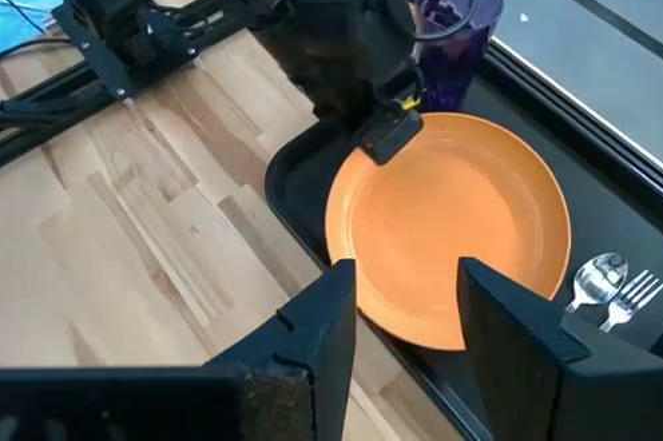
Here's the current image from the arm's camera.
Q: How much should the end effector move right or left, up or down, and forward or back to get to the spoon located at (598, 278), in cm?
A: right by 23.9 cm, down by 18.7 cm, forward by 31.6 cm
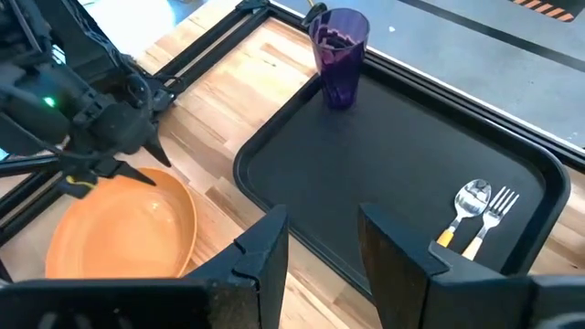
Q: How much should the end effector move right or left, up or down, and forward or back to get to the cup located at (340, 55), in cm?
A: right by 5.4 cm, up by 5.5 cm, forward by 37.7 cm
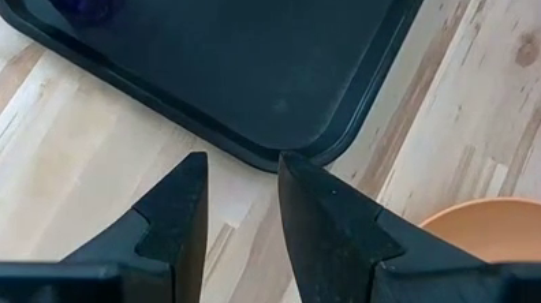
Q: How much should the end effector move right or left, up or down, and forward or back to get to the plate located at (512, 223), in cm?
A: right by 23.2 cm, down by 15.9 cm, forward by 19.8 cm
